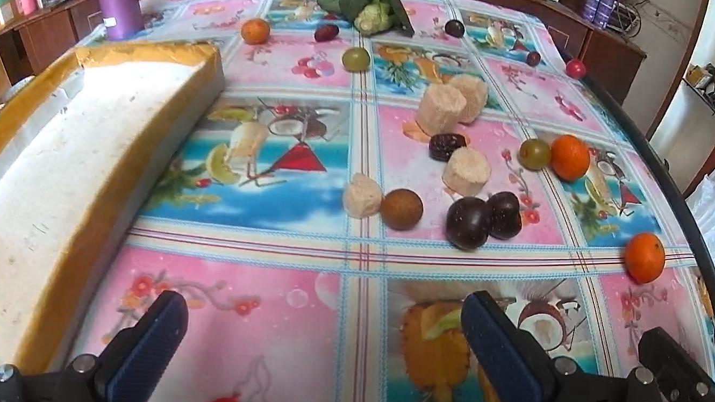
[request] which of the pale block and the small orange does the camera see from farther away
[reply] the small orange
[request] Looking at the pale block, how wide is it? Roughly is fine.
[reply] 21 millimetres
[request] Estimate the brown round fruit's real width, not how big it looks in the image. Roughly is fine.
[reply] 23 millimetres
[request] Find the distance between the brown round fruit and the camera. Roughly is fine.
[reply] 165 millimetres
